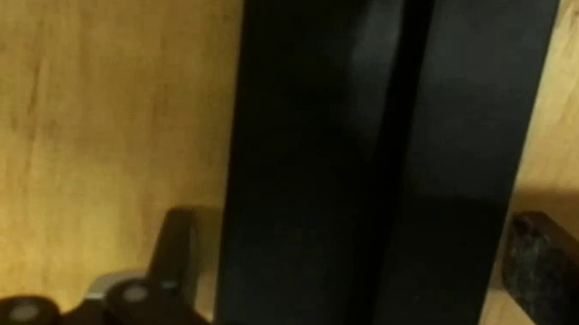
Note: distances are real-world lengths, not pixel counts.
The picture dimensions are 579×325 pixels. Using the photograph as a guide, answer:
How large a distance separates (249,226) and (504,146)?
0.202 feet

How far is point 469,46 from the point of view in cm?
13.8

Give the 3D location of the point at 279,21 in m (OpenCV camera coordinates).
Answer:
(-0.002, -0.030, 0.136)

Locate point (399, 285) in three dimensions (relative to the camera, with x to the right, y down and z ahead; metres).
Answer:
(0.027, 0.030, 0.158)

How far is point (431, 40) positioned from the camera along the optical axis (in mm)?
137

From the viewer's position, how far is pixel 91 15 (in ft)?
0.456

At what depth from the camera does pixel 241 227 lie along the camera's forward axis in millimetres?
152

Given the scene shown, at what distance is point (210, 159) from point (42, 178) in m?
0.042

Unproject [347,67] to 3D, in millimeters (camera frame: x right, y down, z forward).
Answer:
(13, -21, 141)

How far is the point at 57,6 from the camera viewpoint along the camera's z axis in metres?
0.138

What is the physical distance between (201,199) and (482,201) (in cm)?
6.7

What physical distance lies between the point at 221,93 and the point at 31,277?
0.070 m

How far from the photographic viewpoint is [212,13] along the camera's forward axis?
142 mm

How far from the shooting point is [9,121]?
146mm

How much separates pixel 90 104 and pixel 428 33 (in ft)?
0.256

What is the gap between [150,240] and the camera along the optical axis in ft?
0.524

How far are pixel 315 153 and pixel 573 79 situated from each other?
0.064 m

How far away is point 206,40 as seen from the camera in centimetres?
14.4
